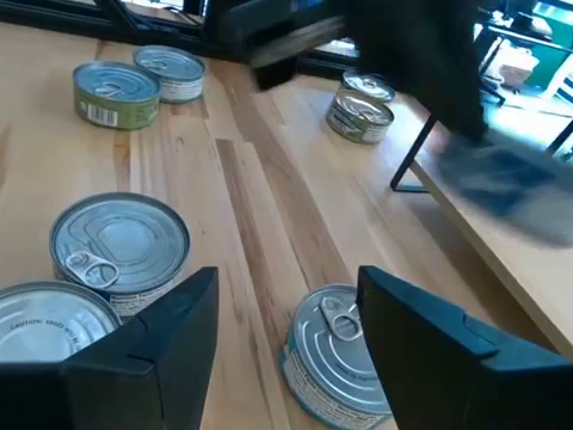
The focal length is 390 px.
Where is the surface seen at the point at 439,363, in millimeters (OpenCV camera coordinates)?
(27, 26, 70)

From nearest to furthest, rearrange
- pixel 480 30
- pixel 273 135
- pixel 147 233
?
pixel 480 30 → pixel 147 233 → pixel 273 135

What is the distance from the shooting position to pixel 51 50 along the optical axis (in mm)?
450

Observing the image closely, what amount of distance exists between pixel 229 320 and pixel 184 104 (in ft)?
0.96

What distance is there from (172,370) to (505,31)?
3.34 meters

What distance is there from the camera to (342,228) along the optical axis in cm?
37.4

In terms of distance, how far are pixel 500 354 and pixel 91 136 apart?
0.38 metres

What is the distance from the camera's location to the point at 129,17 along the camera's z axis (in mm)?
512

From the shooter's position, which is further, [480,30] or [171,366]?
[480,30]

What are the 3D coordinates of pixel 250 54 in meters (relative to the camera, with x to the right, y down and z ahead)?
(-0.017, -0.076, 0.182)

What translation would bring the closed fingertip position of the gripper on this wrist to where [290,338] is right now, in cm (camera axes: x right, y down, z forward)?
(0.0, 5.5, 12.3)

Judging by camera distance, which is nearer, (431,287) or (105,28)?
(431,287)

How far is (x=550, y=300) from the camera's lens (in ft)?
1.05

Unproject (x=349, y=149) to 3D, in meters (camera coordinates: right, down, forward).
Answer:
(0.078, -0.082, 0.497)

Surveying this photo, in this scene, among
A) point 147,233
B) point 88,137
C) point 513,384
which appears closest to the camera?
point 513,384

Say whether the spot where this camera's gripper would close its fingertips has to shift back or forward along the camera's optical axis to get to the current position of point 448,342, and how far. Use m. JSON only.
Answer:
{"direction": "back", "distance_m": 0.042}

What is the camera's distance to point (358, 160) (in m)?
0.48

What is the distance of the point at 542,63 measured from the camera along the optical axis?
3.94 metres

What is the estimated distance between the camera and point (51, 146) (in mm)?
328

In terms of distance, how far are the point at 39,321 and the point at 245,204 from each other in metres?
0.20

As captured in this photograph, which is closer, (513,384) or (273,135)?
(513,384)

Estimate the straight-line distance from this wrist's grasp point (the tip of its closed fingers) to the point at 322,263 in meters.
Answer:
0.22

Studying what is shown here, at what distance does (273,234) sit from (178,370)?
0.27 meters

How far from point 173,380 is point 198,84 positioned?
1.445 feet

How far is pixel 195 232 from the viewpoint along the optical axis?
0.31 m

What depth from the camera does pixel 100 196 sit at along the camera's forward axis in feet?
0.85

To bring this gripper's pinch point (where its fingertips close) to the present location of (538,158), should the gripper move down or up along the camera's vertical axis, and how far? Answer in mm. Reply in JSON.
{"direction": "up", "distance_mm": 44}
